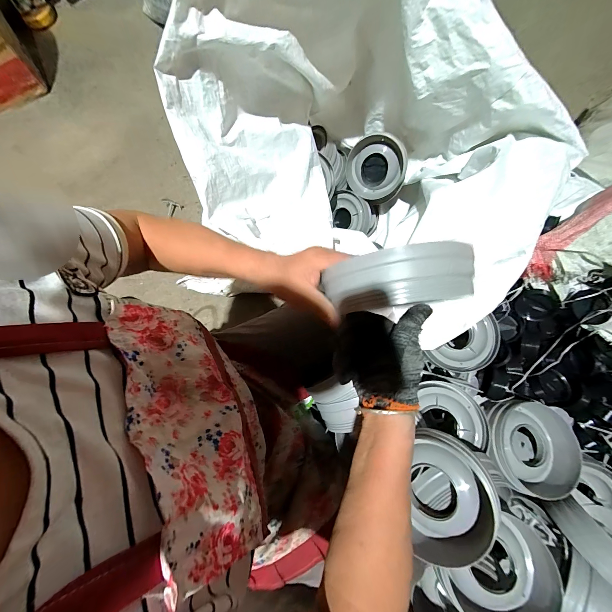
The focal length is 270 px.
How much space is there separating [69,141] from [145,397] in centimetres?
155.9

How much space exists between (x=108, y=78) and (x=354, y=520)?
5.665 feet

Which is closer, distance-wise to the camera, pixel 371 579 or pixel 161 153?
pixel 371 579

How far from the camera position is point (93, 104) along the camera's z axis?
1132mm

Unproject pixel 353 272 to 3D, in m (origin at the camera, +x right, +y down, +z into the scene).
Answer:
(0.044, -0.031, 0.247)

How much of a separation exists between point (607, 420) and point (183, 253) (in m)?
0.861

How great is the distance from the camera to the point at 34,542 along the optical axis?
0.118 meters

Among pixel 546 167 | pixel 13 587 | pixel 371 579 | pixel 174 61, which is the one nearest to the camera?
pixel 13 587

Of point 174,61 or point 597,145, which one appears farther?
point 597,145

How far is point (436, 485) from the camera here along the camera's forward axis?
41.0 cm

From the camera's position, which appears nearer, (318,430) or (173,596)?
(173,596)

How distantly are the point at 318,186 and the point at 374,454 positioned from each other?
592 mm

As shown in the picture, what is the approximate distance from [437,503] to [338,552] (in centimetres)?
24.1

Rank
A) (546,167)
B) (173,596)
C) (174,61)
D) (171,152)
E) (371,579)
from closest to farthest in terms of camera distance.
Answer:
(173,596)
(371,579)
(174,61)
(546,167)
(171,152)

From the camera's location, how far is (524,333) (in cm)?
61.4

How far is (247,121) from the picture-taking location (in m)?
0.531

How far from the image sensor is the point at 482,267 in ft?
1.468

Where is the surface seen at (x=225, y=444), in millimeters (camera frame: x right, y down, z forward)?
(-77, 132, 253)

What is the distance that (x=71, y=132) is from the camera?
1.167 metres

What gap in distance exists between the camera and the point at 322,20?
49.3cm

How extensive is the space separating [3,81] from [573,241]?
6.505 ft

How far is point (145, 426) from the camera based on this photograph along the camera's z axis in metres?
0.202

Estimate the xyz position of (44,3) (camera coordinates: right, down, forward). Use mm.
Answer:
(-1214, -1403, 1229)
